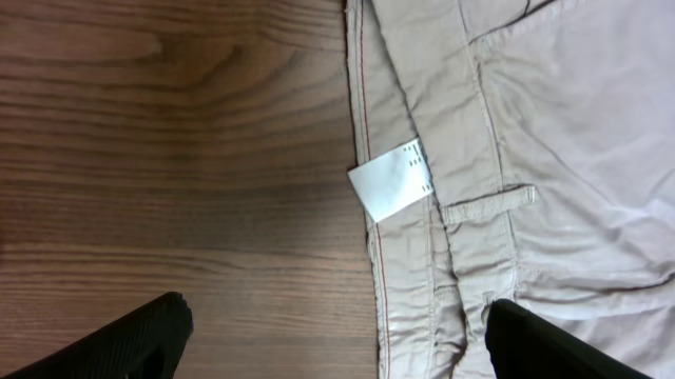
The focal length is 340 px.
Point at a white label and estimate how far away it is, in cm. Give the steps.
Position in the image: (392, 179)
Endpoints: (359, 198), (426, 165)
Apparent size = sqrt((426 - 359)**2 + (198 - 165)**2) = 75 px
Actual size ~ 4.5 cm
Distance from the camera = focal length * actual size / apparent size = 340 * 4.5 / 75 = 20.4 cm
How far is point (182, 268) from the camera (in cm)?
21.7
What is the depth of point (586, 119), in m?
0.203
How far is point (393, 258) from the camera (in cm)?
22.8
